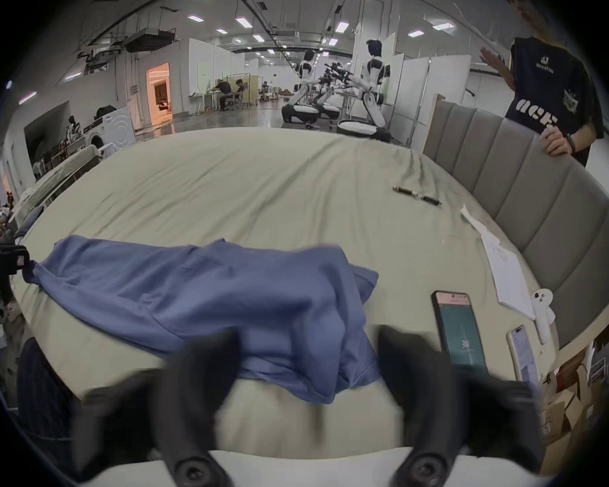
Give me the depth of pixel (244, 190). [mm] Write numbers in words. -> Three hundred sixty-five millimetres.
Pixel (409, 282) vs pixel (280, 371): how much deeper into the scene is the first? [mm] Write numbers in words. -> Ninety-five millimetres.
Which would the camera see as farther away: pixel (144, 238) or pixel (404, 126)? -> Pixel (404, 126).
How far does pixel (343, 208) lie from the point of view of this shot? [mm] Write numbers in words. -> Three hundred forty-nine millimetres.
How far does the camera sit from pixel (412, 300)? [mm] Write numbers in words. -> Two hundred eighteen millimetres.
